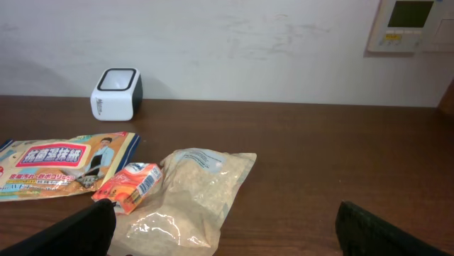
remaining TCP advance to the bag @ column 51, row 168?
about 0.199m
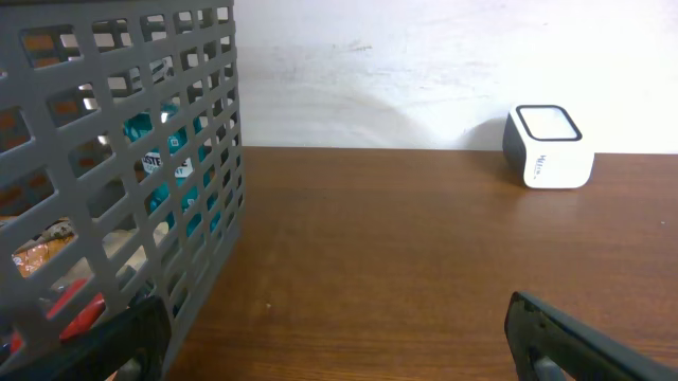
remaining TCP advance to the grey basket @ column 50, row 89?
about 0.051m
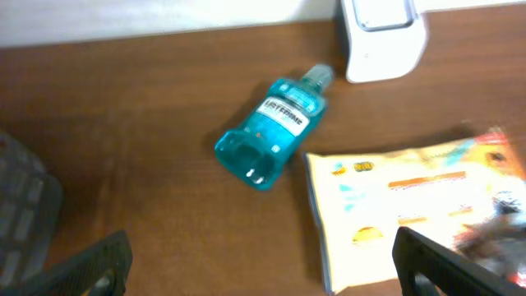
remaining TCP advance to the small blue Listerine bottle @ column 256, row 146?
about 0.197m
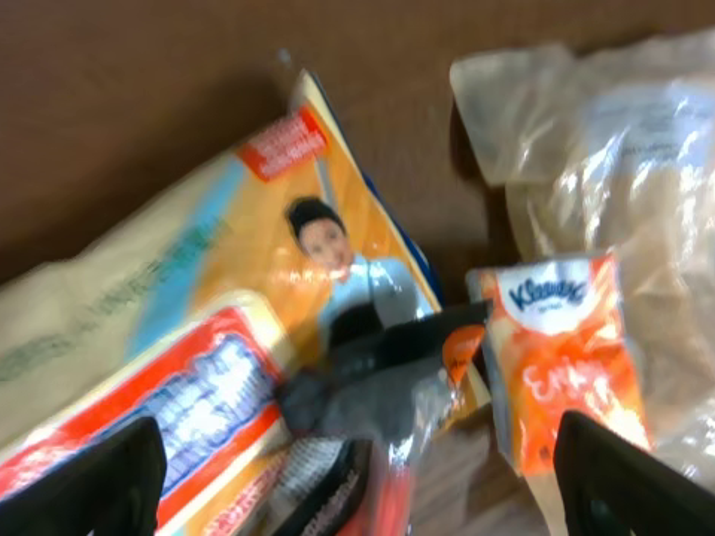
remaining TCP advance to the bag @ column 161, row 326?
about 0.039m
